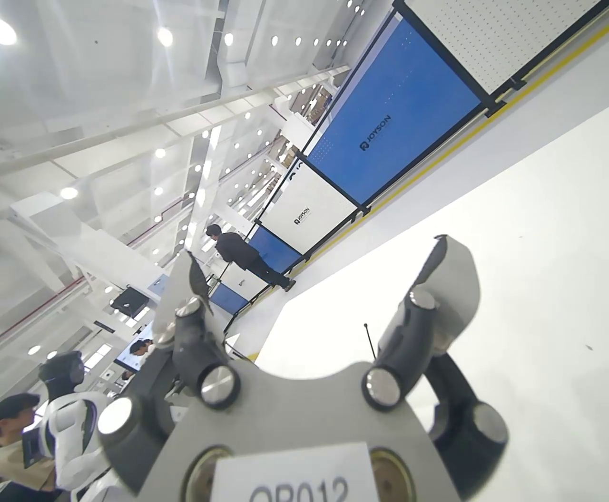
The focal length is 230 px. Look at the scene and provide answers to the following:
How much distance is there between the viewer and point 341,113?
213.0 centimetres

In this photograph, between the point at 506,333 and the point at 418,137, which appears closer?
the point at 506,333

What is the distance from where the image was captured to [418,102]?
188.1cm

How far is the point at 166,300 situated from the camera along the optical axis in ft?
0.292

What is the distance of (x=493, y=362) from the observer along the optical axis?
208 millimetres

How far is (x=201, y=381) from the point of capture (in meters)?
0.062

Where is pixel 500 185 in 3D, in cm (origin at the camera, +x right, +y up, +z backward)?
(29.3, 8.6, -32.9)

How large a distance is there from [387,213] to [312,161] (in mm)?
1064

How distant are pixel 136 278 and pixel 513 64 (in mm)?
6256

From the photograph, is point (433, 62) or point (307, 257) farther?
point (307, 257)

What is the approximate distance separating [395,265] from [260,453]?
0.428 meters

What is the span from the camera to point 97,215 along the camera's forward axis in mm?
4139

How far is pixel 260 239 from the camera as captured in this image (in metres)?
3.675

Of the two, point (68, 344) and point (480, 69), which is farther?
point (68, 344)

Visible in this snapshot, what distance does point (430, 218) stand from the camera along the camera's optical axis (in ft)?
1.417

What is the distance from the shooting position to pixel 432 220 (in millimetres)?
419

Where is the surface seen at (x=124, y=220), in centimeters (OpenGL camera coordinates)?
(-410.6, 47.0, -468.1)

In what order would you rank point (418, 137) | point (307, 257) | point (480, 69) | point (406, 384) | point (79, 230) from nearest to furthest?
point (406, 384) < point (480, 69) < point (418, 137) < point (307, 257) < point (79, 230)

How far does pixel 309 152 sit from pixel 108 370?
18.022ft

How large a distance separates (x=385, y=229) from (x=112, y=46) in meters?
4.172

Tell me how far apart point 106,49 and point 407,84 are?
3768mm

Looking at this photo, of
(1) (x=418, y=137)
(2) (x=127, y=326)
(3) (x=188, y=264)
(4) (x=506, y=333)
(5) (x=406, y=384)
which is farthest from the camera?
(2) (x=127, y=326)

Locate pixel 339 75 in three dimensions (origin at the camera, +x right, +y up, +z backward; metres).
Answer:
(0.749, 4.008, -5.162)
